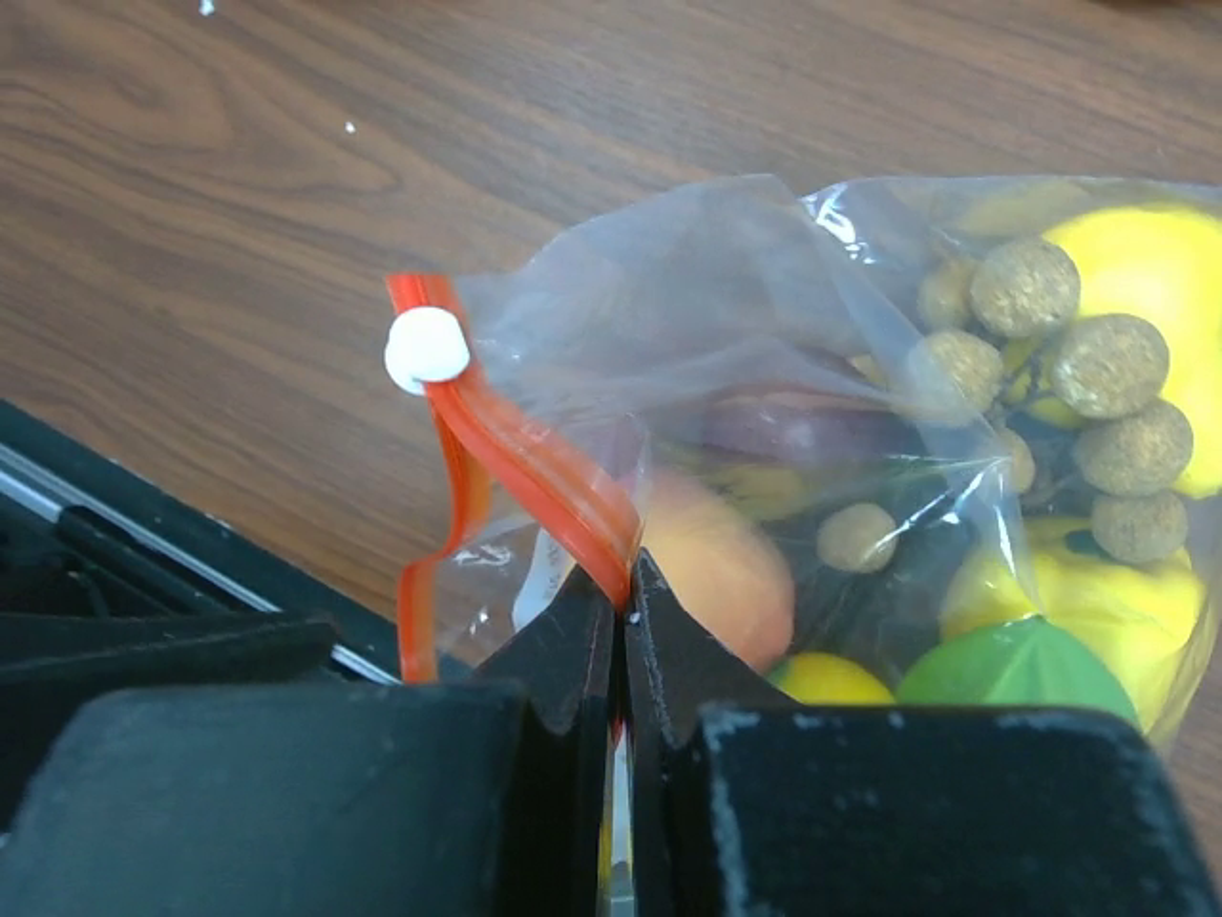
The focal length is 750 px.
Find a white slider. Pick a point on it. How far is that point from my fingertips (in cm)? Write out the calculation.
Where the fingertips would meet: pixel (619, 561), depth ≈ 14.9 cm
White slider: pixel (426, 344), depth ≈ 13.9 cm
Ahead = object depth − fingertip depth = 13.9 − 14.9 = -1.0 cm
Right of the fingertips ≈ -3.6 cm
Down from the fingertips ≈ -4.1 cm
Straight-line distance = √(ahead² + right² + down²) = √((-1.0)² + (-3.6)² + (-4.1)²) = 5.5 cm
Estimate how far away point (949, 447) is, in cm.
23.4
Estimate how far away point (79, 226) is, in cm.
35.6
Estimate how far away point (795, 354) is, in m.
0.245
